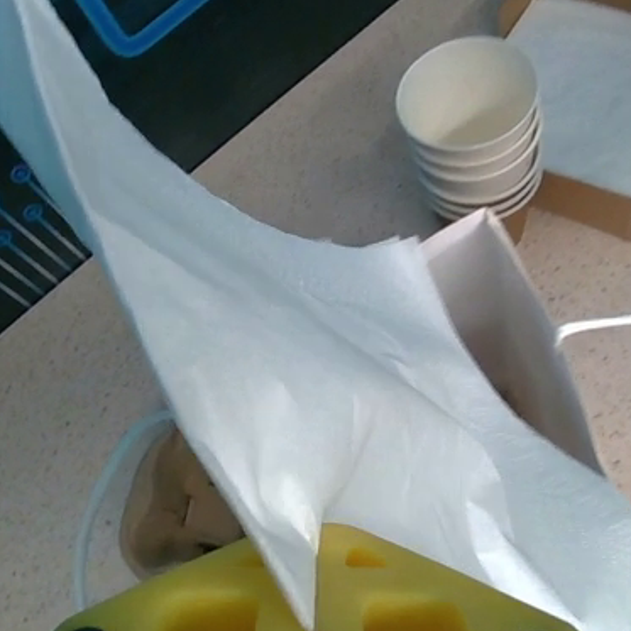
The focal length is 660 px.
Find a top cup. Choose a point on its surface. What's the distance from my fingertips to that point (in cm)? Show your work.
Where the fingertips would meet: at (313, 559), depth ≈ 9.3 cm
Top cup: at (467, 97), depth ≈ 45.1 cm
Forward = object depth - fingertip depth = 45.1 - 9.3 = 35.8 cm
Right of the fingertips ≈ 11.1 cm
Down from the fingertips ≈ -18.5 cm
Total distance = √(forward² + right² + down²) = √(35.8² + 11.1² + (-18.5)²) = 41.8 cm
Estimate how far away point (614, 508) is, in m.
0.199
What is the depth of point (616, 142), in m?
0.536
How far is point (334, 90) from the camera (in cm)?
68.5
